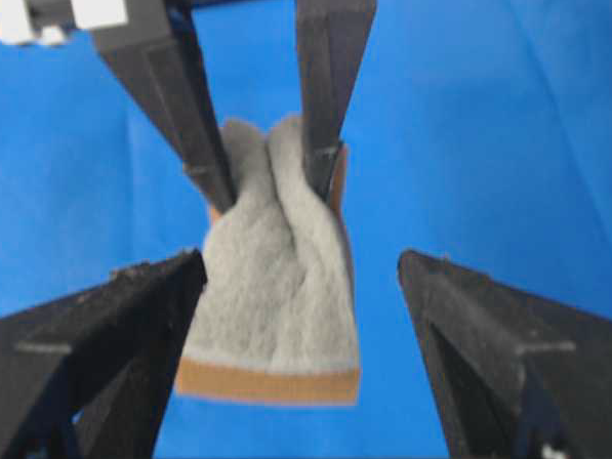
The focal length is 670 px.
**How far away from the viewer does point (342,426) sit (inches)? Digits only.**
13.6

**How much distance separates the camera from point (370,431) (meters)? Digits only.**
0.344

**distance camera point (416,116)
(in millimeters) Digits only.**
451

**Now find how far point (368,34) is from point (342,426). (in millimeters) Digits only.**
215

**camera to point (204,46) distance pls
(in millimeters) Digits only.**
509

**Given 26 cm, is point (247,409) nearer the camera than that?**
no

